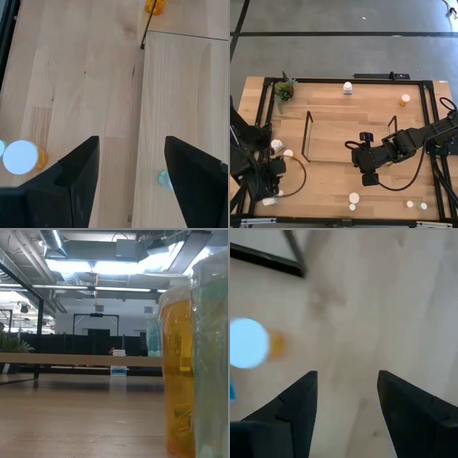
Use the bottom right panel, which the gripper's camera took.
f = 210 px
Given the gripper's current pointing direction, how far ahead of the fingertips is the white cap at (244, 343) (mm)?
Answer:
76 millimeters
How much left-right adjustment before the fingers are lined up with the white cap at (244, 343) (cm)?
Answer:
8.5 centimeters to the left
